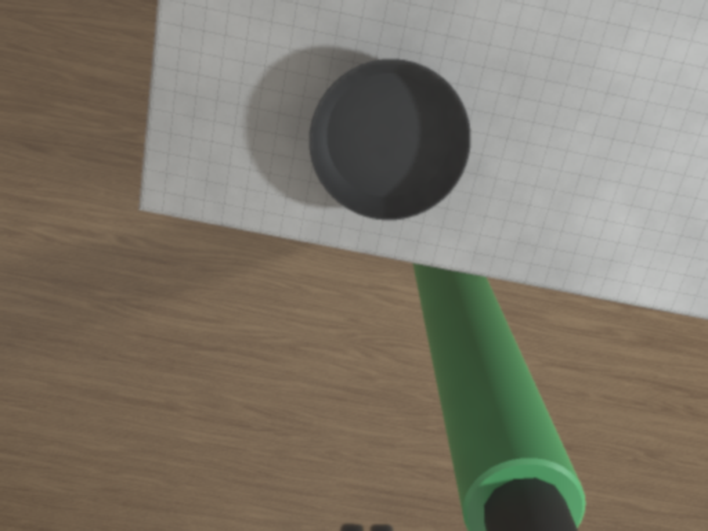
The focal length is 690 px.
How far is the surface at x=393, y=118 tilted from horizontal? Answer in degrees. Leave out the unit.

0

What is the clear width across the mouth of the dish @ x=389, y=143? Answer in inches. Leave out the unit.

3.6

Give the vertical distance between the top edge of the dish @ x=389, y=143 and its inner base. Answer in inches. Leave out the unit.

0.7

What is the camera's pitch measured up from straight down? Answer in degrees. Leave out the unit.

21

